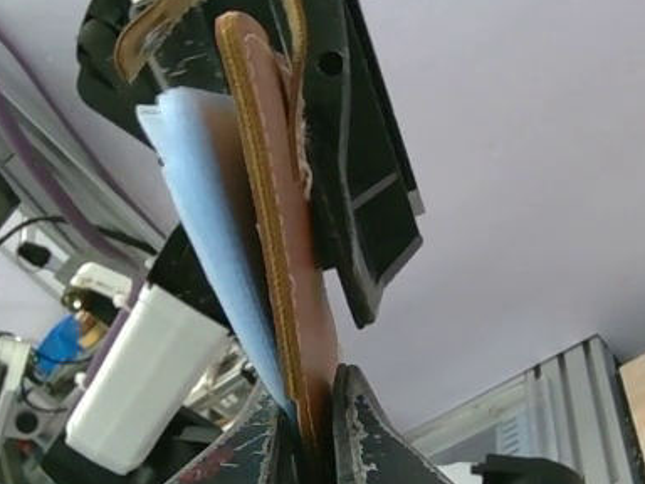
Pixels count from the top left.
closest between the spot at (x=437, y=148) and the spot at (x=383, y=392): The spot at (x=437, y=148).
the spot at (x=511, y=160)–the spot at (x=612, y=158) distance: 89 millimeters.
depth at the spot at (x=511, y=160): 669 millimeters.
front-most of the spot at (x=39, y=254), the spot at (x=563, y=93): The spot at (x=563, y=93).
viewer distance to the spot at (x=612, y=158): 652 millimeters.
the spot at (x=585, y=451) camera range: 637 millimeters.
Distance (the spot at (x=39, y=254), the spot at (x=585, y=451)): 3003 millimeters.
